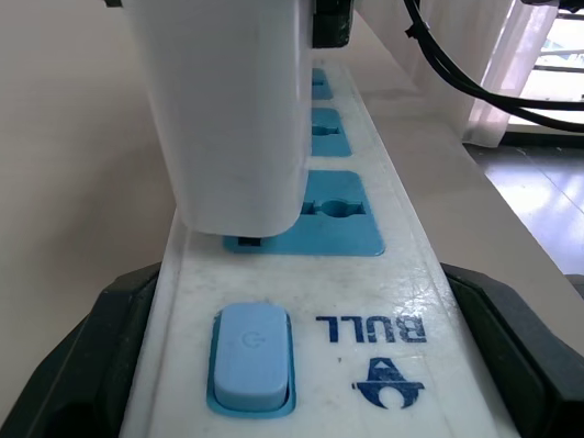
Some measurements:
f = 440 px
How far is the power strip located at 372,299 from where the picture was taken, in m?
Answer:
It's 0.077 metres away.
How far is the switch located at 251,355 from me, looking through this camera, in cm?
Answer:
Roughly 6.5 centimetres.
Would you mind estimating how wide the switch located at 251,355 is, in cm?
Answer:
It measures about 1.1 centimetres.
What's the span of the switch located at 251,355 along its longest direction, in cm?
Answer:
About 1.7 centimetres, I think.
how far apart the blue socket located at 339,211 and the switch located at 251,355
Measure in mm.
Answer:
Around 48 millimetres, point to point.
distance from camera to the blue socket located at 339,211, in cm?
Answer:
Maybe 10.1 centimetres.
